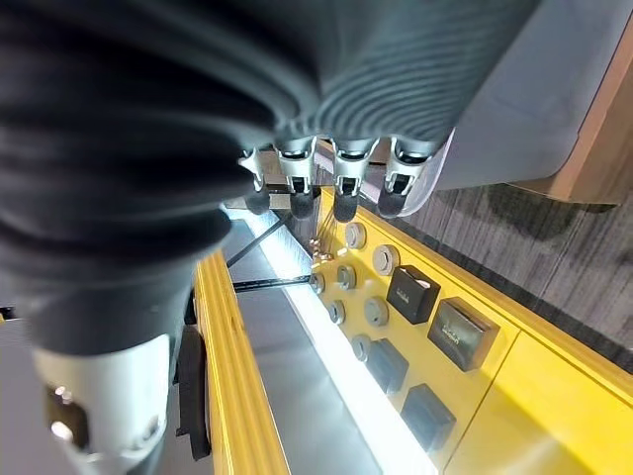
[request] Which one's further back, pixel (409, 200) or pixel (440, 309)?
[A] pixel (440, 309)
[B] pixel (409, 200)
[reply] A
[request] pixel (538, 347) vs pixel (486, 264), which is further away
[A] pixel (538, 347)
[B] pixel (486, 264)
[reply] B
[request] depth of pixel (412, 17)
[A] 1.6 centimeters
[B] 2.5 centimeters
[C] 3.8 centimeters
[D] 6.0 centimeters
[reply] D
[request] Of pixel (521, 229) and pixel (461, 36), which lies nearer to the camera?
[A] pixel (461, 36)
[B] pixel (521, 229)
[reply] A
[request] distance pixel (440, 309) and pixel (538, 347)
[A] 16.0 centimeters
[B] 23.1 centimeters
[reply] A
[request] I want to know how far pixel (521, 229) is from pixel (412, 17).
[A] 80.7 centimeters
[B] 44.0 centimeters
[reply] A
